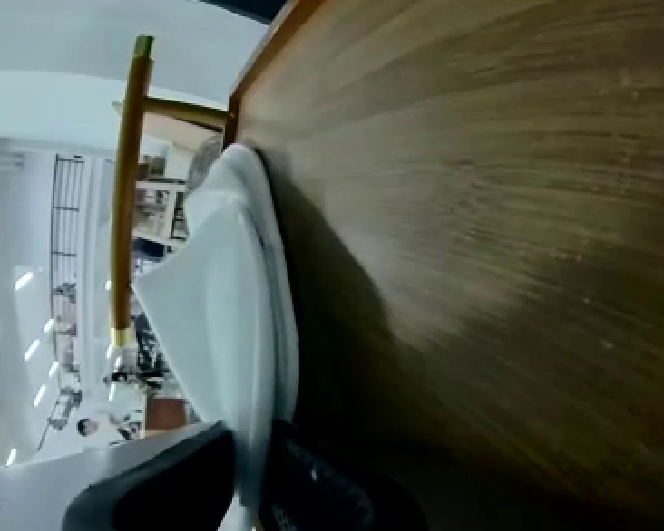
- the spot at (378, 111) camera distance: 95 mm.
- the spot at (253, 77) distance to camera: 218 mm.
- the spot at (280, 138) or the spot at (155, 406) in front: The spot at (280, 138).
